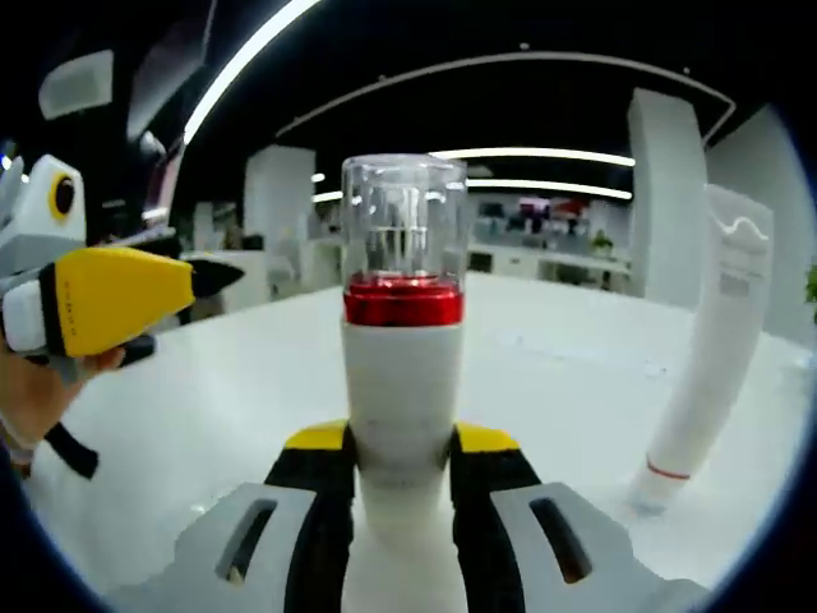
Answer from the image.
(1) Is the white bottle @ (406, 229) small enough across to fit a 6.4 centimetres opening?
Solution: Yes
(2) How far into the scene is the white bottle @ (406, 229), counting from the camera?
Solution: 7.6 centimetres
